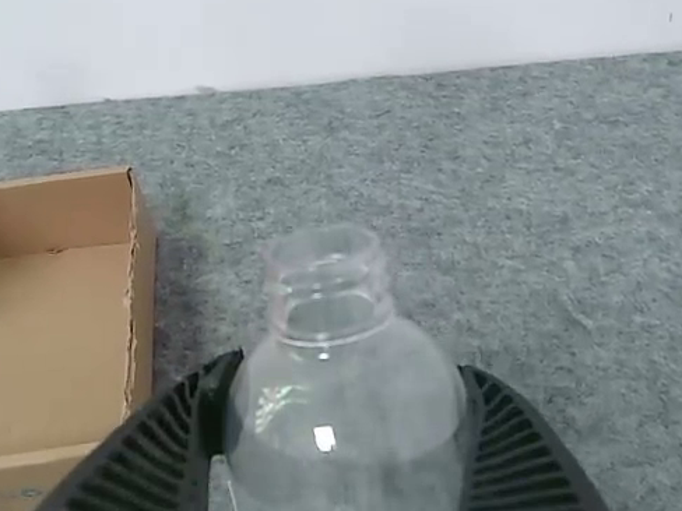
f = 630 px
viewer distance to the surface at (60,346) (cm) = 32
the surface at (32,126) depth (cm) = 45
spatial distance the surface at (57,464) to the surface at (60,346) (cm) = 10
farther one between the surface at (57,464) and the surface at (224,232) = surface at (224,232)
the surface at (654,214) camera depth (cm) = 38
